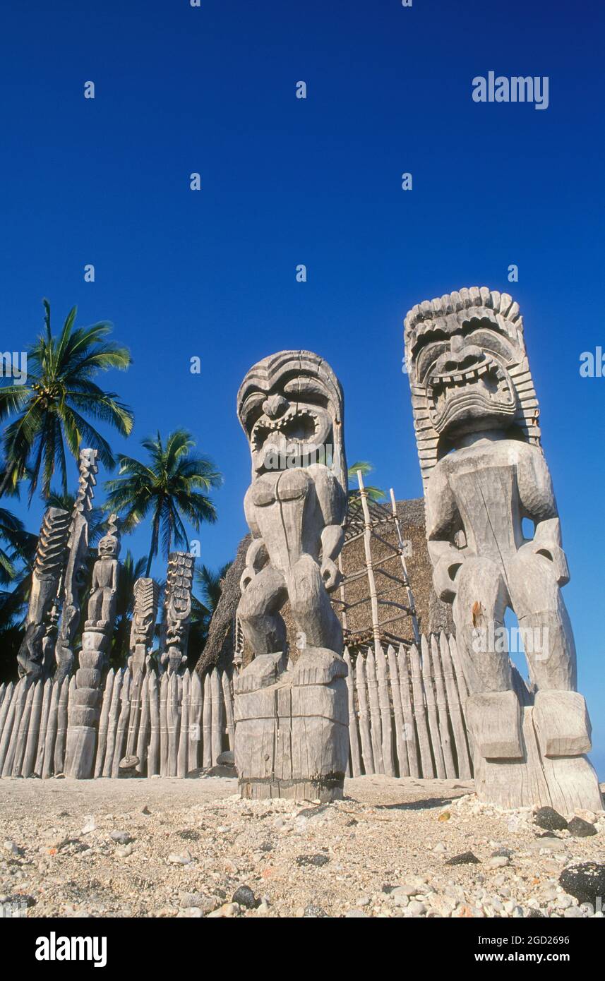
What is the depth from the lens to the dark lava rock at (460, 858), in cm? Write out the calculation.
Opposite edges: (446, 863), (479, 860)
Actual size parallel to the image plane ≈ 14.7 cm
Apparent size = sqrt((479 - 446)^2 + (863 - 860)^2) = 33 px
Focal length ≈ 700 px
Depth = focal length * actual size / apparent size = 700 * 14.7 / 33 = 311.8 cm
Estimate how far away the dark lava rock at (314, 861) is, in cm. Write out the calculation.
Opposite edges: (295, 860), (329, 860)
Actual size parallel to the image plane ≈ 15.1 cm
Apparent size = 329 - 295 = 34 px
Depth = focal length * actual size / apparent size = 700 * 15.1 / 34 = 310.9 cm
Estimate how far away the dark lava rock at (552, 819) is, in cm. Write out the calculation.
Opposite edges: (537, 809), (565, 829)
Actual size parallel to the image plane ≈ 19.4 cm
Apparent size = sqrt((565 - 537)^2 + (829 - 809)^2) = 34 px
Depth = focal length * actual size / apparent size = 700 * 19.4 / 34 = 399.4 cm
